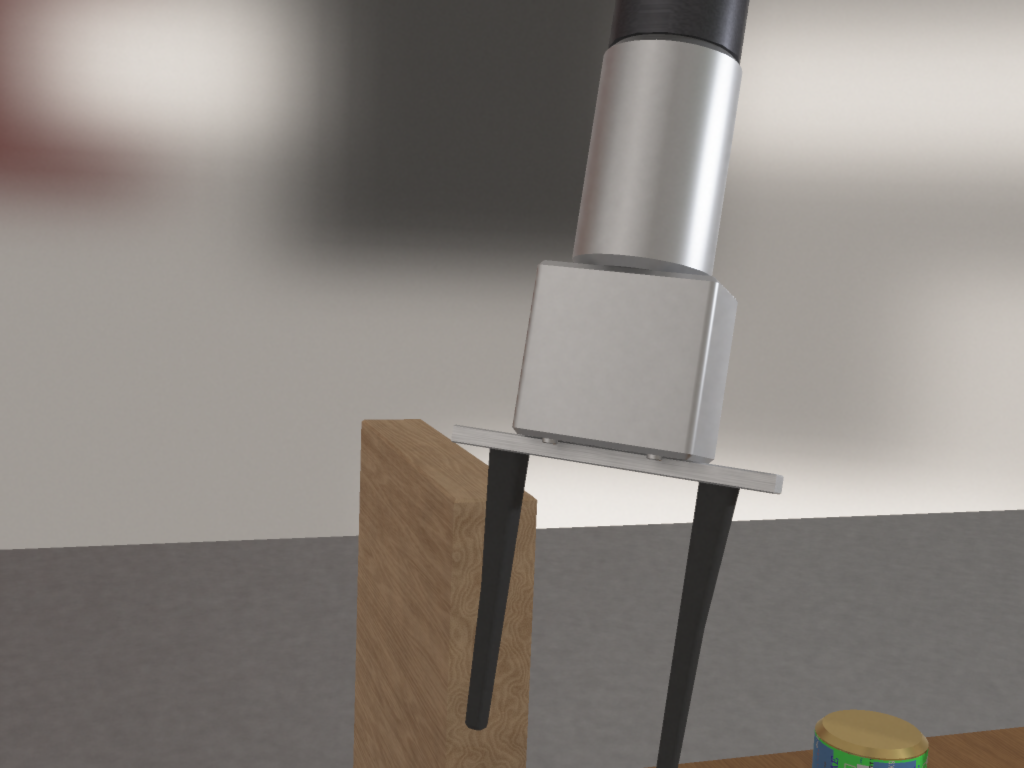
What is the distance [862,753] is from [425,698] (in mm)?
995

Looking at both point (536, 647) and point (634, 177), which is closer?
point (634, 177)

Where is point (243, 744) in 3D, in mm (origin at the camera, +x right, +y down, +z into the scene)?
(-674, 905, 2944)

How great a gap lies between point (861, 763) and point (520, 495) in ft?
1.32

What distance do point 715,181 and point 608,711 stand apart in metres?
3.04

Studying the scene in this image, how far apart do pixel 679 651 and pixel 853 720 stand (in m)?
0.42

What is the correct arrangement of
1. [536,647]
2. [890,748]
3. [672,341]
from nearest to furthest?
1. [672,341]
2. [890,748]
3. [536,647]

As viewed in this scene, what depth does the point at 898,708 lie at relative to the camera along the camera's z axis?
3.35 m

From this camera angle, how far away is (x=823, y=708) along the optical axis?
3.32m

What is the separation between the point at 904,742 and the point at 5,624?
142.35 inches

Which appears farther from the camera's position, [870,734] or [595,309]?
[870,734]

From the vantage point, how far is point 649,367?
1.168 feet

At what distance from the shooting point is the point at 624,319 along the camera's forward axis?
0.36m

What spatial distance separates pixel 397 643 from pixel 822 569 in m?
3.35

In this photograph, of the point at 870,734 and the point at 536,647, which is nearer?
the point at 870,734

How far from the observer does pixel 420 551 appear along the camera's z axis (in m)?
1.63

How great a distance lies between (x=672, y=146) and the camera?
35.9 cm

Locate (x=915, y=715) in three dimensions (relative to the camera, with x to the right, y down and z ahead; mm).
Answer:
(1135, 932, 3300)

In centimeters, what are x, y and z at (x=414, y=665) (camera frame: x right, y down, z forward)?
(-13.8, 39.9, 166.3)

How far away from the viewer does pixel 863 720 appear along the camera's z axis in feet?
2.37

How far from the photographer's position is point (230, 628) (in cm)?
379.5

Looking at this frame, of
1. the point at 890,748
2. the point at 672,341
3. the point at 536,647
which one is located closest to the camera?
the point at 672,341

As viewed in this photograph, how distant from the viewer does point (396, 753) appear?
1779 mm
